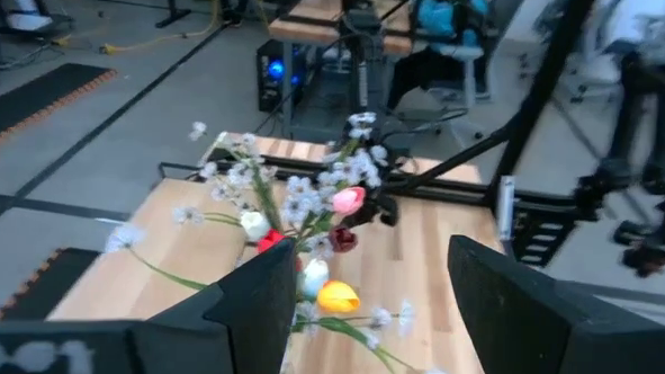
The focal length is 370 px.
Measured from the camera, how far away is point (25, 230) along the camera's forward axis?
1.798 metres

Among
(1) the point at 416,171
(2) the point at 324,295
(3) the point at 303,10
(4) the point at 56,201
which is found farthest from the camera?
(3) the point at 303,10

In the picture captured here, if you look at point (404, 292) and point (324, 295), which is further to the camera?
point (404, 292)

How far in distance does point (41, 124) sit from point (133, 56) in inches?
50.54

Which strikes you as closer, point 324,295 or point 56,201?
point 324,295

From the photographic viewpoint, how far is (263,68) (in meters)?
2.741

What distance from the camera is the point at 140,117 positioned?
268.2 centimetres

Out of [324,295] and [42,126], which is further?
[42,126]

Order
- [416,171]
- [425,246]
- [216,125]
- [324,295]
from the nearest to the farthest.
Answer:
[324,295]
[425,246]
[416,171]
[216,125]

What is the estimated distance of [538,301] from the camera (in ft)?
0.213

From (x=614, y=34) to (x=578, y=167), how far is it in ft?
6.040

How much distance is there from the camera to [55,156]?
225.2 cm

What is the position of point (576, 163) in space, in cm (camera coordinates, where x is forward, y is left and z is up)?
(282.7, -194.7, 18.3)

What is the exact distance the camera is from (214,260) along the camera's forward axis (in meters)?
0.557

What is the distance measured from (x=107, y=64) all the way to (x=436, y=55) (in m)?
2.908

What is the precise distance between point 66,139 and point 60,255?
105.9 centimetres

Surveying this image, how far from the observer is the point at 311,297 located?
402mm

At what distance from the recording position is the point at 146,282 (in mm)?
517

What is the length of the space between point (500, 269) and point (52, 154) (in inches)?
110.30

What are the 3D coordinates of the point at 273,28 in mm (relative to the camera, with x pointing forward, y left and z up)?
(2002, 318, 863)

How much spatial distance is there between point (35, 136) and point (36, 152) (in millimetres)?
192

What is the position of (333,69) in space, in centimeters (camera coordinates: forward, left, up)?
(323.9, -1.3, 104.1)

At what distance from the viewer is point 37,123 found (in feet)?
8.241
